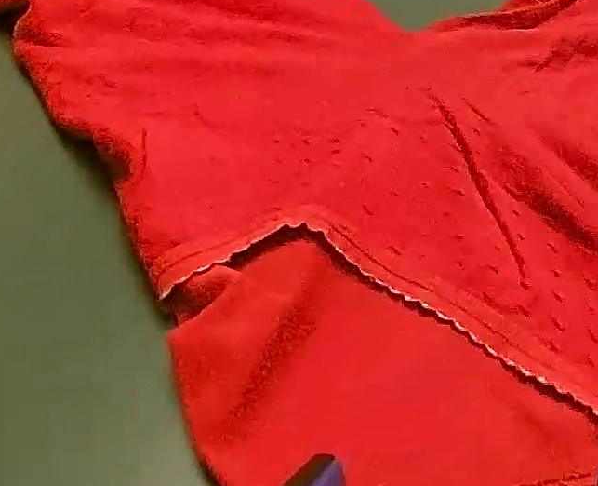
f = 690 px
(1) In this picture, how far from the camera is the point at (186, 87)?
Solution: 11.2 in
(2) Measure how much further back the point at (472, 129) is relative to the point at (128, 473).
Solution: 2.6 in
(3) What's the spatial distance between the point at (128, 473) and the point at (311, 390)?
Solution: 2.3 in
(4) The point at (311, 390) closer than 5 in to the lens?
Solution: no
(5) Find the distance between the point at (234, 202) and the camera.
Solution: 9.1 in
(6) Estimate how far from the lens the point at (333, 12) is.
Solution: 13.4 in
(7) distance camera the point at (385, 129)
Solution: 9.9 in
